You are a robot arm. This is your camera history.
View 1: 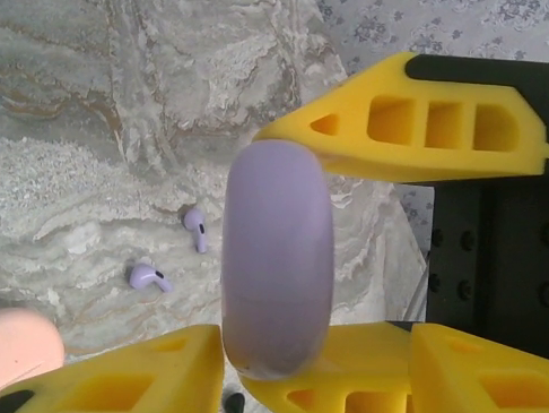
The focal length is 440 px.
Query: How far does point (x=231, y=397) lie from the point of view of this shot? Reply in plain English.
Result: Point (x=231, y=397) is at a depth of 324 millimetres.
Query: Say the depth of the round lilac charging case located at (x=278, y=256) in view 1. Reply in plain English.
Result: Measured from the camera, the round lilac charging case located at (x=278, y=256) in view 1 is 78 millimetres away.
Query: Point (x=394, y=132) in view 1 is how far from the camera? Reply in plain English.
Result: The image puts point (x=394, y=132) in view 1 at a depth of 105 millimetres.
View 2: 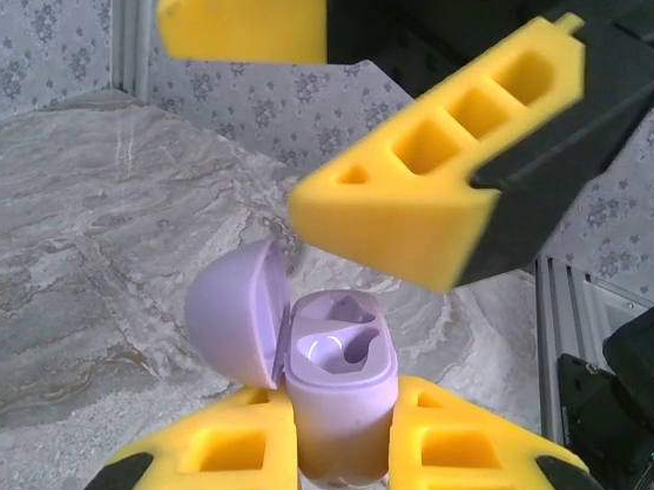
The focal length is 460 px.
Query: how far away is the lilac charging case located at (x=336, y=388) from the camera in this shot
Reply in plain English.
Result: The camera depth at the lilac charging case located at (x=336, y=388) is 70 millimetres.
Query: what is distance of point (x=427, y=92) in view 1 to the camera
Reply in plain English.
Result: The distance from the camera to point (x=427, y=92) in view 1 comes out to 97 millimetres.
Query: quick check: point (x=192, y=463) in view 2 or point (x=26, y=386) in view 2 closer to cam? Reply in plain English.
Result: Comparing point (x=192, y=463) in view 2 and point (x=26, y=386) in view 2, the smaller distance from the camera belongs to point (x=192, y=463) in view 2.
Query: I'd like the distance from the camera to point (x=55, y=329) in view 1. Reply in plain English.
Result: Point (x=55, y=329) in view 1 sits 237 millimetres from the camera.
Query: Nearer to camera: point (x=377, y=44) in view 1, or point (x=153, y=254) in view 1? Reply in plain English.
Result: Between point (x=377, y=44) in view 1 and point (x=153, y=254) in view 1, the lens is nearest to point (x=153, y=254) in view 1.
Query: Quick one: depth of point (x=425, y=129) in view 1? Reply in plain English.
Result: Along the camera's viewing axis, point (x=425, y=129) in view 1 is 101 millimetres out.
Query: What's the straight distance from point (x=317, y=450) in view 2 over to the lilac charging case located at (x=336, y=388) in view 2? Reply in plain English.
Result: A string stretched from point (x=317, y=450) in view 2 to the lilac charging case located at (x=336, y=388) in view 2 would measure 13 millimetres.
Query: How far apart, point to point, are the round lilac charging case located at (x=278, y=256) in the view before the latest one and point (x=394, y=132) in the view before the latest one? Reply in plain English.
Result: As the crow flies, the round lilac charging case located at (x=278, y=256) in the view before the latest one to point (x=394, y=132) in the view before the latest one is 47 millimetres.
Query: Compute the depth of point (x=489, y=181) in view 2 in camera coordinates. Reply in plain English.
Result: The camera is separated from point (x=489, y=181) in view 2 by 72 millimetres.
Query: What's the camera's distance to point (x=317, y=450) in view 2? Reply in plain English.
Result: As far as I can tell, point (x=317, y=450) in view 2 is 74 millimetres from the camera.
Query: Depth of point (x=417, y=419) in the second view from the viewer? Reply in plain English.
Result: Point (x=417, y=419) in the second view is at a depth of 70 millimetres.
